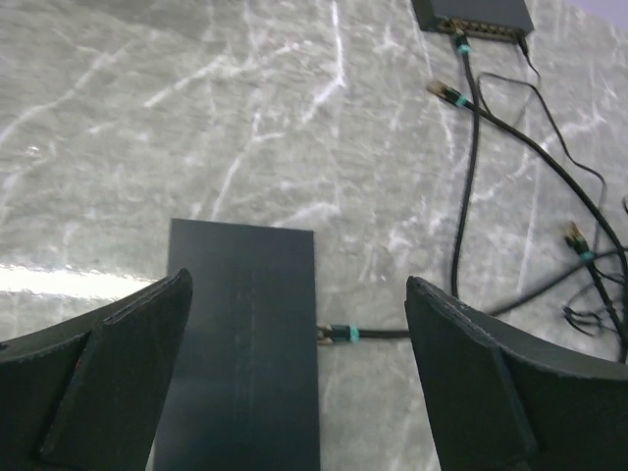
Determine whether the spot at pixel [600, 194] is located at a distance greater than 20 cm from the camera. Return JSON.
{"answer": true}
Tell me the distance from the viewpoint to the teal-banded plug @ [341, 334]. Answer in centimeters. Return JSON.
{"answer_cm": 27.6}
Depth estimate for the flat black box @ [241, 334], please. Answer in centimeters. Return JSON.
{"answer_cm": 24.4}
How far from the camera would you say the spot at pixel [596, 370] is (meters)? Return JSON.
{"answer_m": 0.063}
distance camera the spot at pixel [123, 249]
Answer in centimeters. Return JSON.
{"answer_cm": 25.5}
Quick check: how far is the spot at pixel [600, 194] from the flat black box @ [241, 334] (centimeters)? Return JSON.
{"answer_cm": 46.7}
